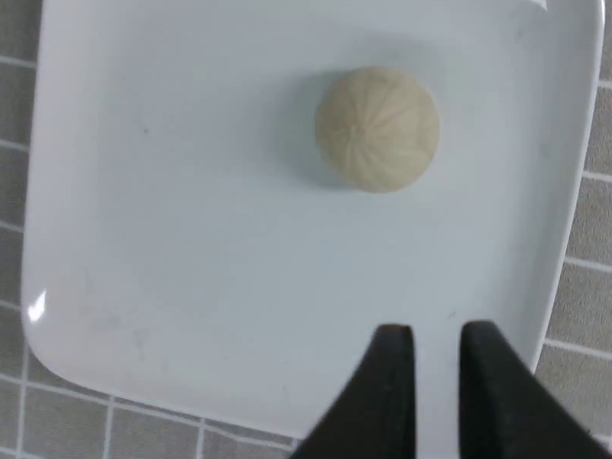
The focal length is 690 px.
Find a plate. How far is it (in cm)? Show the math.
Pixel: (436, 337)
Opposite edges: (28, 184), (578, 184)
Span in the image = 578 - 28 = 550 px
Real span ~ 25.6 cm
Distance = focal length * real span / span in the image = 690 * 25.6 / 550 = 32.1 cm
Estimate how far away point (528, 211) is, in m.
0.305
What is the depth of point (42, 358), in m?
0.334
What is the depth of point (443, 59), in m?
0.303
